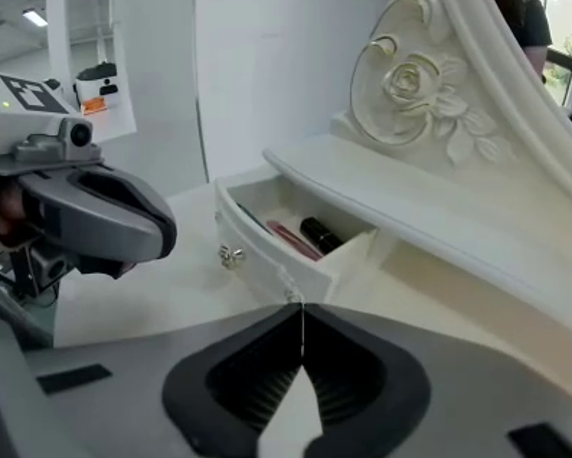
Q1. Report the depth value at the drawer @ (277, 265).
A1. 164 millimeters

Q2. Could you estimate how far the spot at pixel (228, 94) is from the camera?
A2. 555 millimeters

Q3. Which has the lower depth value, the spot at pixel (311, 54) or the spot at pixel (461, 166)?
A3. the spot at pixel (461, 166)

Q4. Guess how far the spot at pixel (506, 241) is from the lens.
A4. 137 millimeters

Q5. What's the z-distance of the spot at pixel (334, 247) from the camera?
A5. 231 millimeters

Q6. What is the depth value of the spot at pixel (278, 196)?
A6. 281 millimeters

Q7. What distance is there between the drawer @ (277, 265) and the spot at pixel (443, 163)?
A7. 215 millimeters

